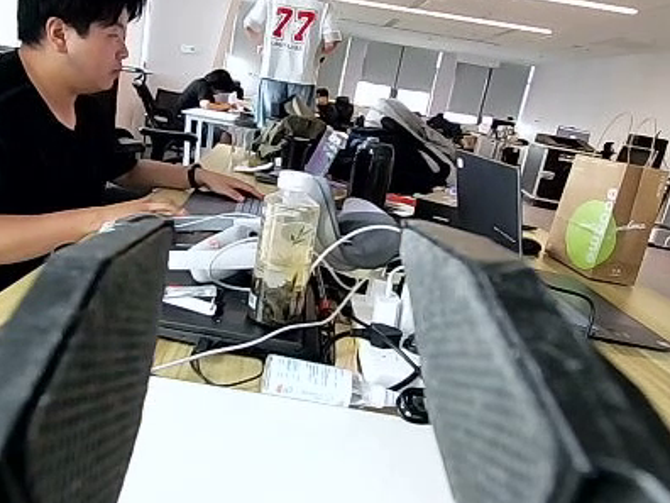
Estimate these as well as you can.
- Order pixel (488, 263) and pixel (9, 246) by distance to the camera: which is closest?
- Pixel (488, 263).
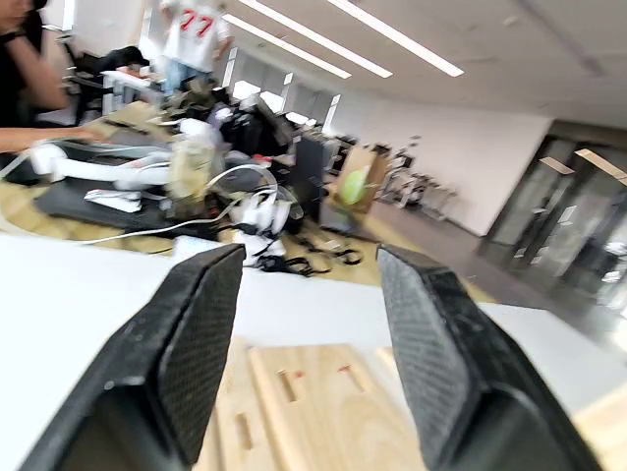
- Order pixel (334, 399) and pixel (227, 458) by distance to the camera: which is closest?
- Pixel (227, 458).
